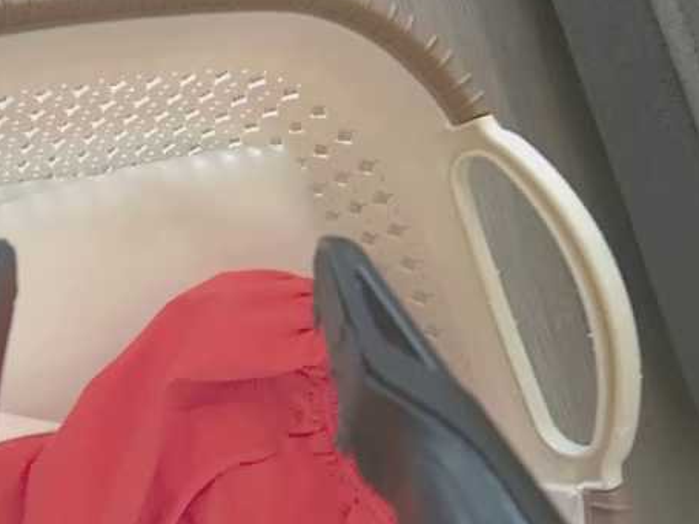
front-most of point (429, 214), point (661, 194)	point (429, 214)
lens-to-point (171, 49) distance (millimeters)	205
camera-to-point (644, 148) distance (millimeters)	387
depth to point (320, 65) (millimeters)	236
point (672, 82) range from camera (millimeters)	356
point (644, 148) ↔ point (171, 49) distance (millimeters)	259
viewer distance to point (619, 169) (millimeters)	408
